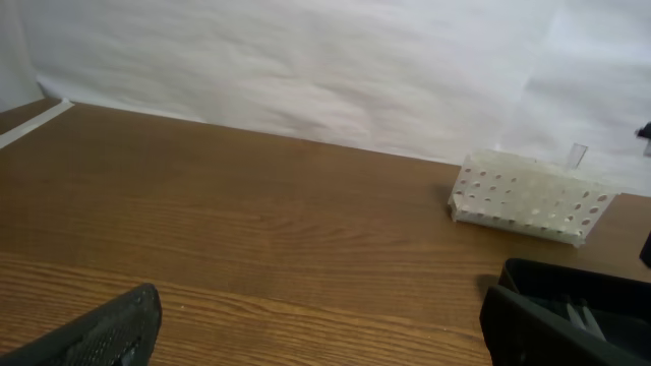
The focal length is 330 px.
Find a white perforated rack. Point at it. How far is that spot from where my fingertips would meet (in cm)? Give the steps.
Where the fingertips would meet: pixel (319, 305), depth ≈ 9.6 cm
White perforated rack: pixel (519, 194), depth ≈ 45.1 cm
Forward = object depth − fingertip depth = 45.1 − 9.6 = 35.5 cm
Right of the fingertips ≈ 27.6 cm
Down from the fingertips ≈ -2.1 cm
Distance = √(forward² + right² + down²) = √(35.5² + 27.6² + (-2.1)²) = 45.0 cm
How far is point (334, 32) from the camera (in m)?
0.527
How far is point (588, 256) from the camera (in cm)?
43.6
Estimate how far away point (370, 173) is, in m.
0.555
